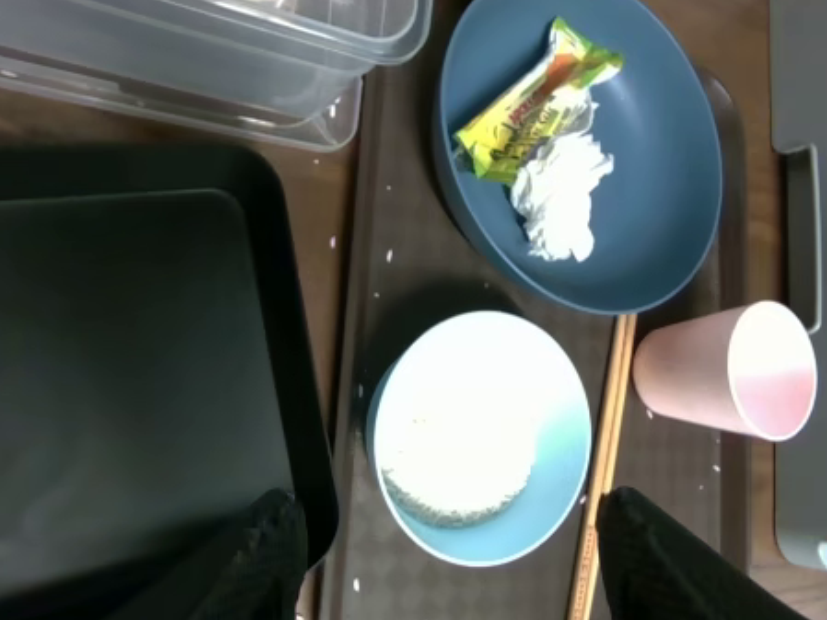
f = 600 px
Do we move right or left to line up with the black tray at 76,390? It's left for the black tray at 76,390.
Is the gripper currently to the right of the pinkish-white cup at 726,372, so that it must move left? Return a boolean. false
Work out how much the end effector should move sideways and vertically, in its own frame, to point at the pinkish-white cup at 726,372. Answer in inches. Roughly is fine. It's 6 inches to the right and 4 inches down.
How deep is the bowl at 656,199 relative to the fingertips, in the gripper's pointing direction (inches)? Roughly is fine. Roughly 12 inches.
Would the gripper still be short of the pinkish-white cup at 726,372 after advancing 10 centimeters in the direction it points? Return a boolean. true
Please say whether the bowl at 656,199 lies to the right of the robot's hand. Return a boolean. true
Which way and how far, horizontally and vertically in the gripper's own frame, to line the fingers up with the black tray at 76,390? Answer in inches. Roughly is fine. The sideways and vertical offset from the gripper's axis to the black tray at 76,390 is 6 inches to the left and 3 inches down.
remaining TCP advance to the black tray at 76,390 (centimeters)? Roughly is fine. I'd say 14 centimeters.
